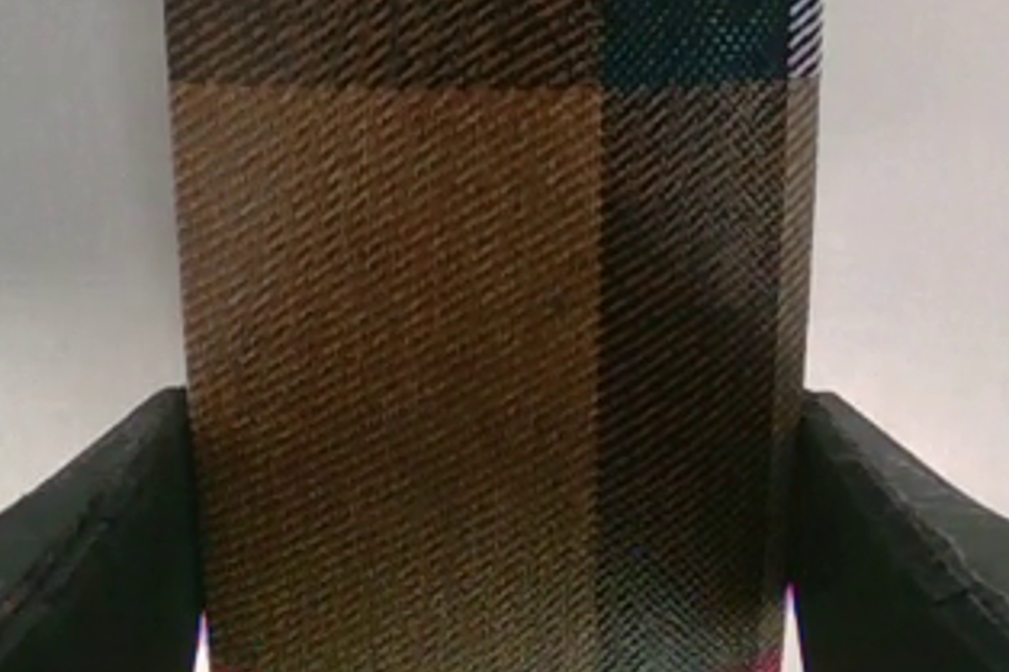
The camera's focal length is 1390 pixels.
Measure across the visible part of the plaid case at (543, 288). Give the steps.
Physical size: about 5.9 cm
Opposite edges: (183, 302), (806, 279)
Size in the image = sqrt((806 - 183)^2 + (302 - 279)^2) = 623 px
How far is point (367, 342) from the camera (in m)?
0.128
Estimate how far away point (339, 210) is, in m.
0.125
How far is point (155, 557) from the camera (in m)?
0.114
